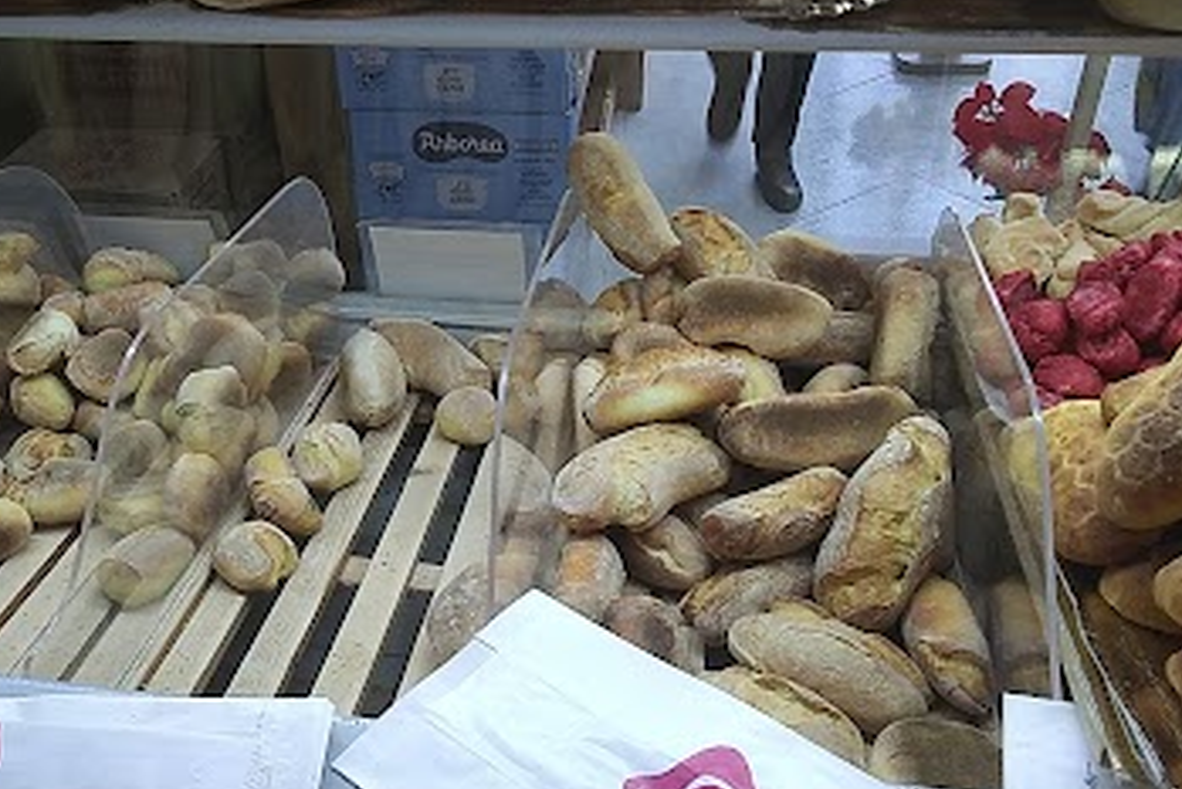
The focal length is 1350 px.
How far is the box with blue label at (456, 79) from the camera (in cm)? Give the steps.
Opposite edges: (336, 78), (576, 83)
Real size: about 29.3 cm
Size in pixels = sqrt((576 - 336)^2 + (83 - 78)^2) = 240 px
Depth = focal length * real size / size in pixels = 1350 * 29.3 / 240 = 164.8 cm
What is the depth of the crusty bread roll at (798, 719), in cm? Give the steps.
Opposite edges: (705, 672), (868, 766)
Real size: about 13.6 cm
Size in pixels = sqrt((868 - 705)^2 + (766 - 672)^2) = 188 px
Depth = focal length * real size / size in pixels = 1350 * 13.6 / 188 = 97.7 cm
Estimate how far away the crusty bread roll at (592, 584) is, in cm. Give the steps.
Opposite edges: (611, 541), (570, 608)
Real size: about 6.4 cm
Size in pixels = sqrt((611 - 570)^2 + (608 - 541)^2) = 79 px
Depth = focal length * real size / size in pixels = 1350 * 6.4 / 79 = 109.4 cm
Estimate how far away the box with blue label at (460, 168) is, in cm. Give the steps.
Opposite edges: (351, 163), (567, 169)
Real size: about 27.5 cm
Size in pixels = sqrt((567 - 351)^2 + (169 - 163)^2) = 216 px
Depth = focal length * real size / size in pixels = 1350 * 27.5 / 216 = 171.9 cm
